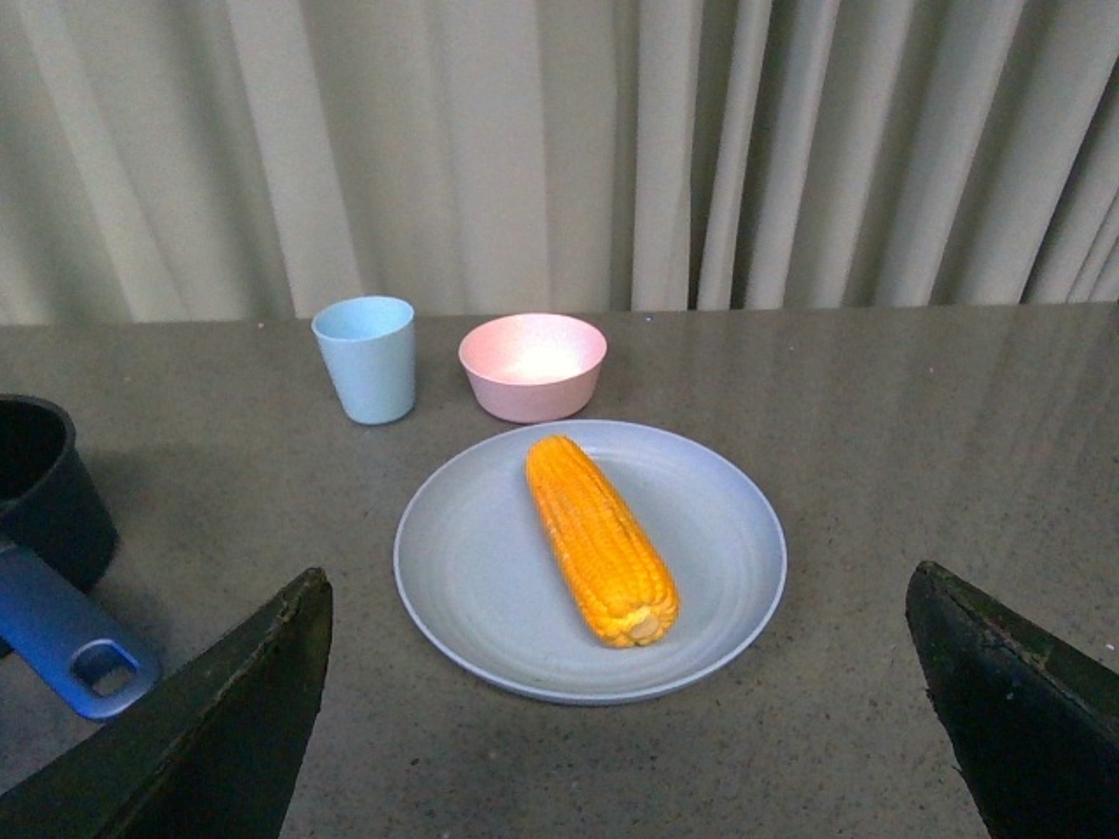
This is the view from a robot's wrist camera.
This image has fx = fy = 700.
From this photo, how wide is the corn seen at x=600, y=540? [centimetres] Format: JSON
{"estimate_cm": 4.9}
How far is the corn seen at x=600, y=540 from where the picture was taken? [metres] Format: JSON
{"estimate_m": 0.370}
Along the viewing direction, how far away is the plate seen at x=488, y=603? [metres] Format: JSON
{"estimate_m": 0.388}
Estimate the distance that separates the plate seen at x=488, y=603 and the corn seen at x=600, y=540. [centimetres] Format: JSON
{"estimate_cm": 7.5}
